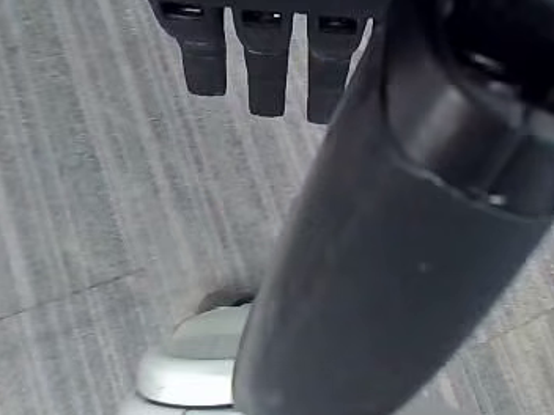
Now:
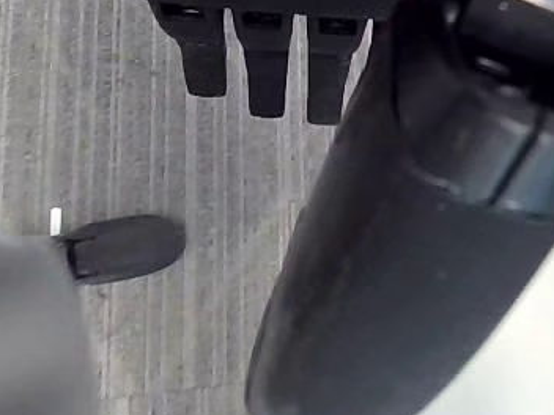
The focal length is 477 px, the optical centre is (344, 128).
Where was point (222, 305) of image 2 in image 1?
hidden
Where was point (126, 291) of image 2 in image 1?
hidden
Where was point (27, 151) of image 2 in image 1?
[285, 183]
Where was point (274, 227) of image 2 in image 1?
hidden
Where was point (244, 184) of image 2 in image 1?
hidden
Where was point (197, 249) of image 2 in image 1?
hidden
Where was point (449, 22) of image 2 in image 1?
on the gripper
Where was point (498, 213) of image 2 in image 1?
on the gripper
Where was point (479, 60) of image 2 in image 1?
on the gripper
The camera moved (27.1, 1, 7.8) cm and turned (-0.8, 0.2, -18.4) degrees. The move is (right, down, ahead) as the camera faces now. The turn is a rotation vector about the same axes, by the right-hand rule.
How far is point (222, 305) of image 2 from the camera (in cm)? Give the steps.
In image 1: hidden, so can't triangulate
Estimated depth ≈ 59.2 cm
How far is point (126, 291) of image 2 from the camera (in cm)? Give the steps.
In image 1: hidden, so can't triangulate
Estimated depth ≈ 56.4 cm
